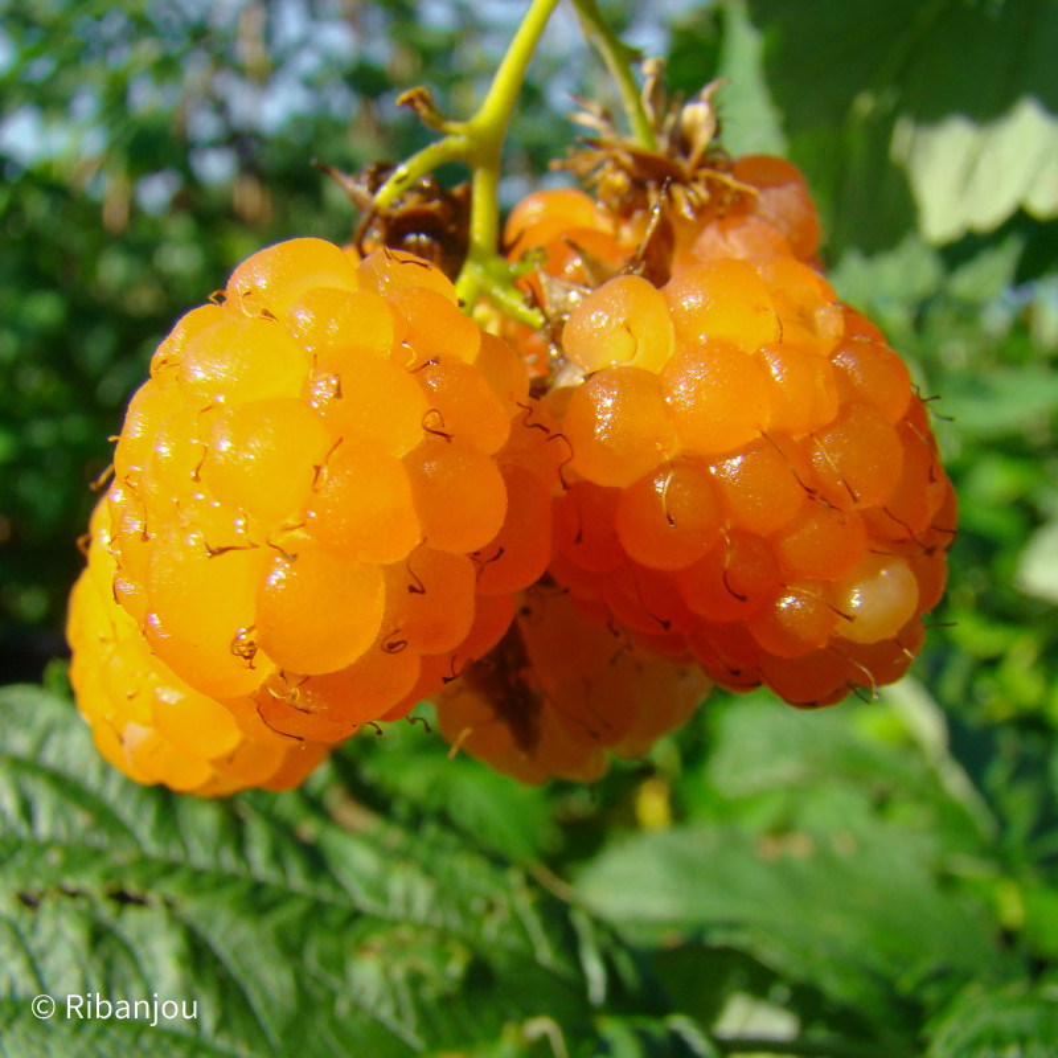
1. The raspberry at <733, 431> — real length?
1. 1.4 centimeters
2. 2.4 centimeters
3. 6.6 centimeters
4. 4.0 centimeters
2
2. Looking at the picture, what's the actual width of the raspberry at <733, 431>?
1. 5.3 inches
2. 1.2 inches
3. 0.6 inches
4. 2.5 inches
3
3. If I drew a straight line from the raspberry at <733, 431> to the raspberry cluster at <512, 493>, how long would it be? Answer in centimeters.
0.9 centimeters
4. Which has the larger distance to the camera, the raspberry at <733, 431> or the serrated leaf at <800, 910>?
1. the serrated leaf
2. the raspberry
1
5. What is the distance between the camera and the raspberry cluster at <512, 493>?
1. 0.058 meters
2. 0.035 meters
1
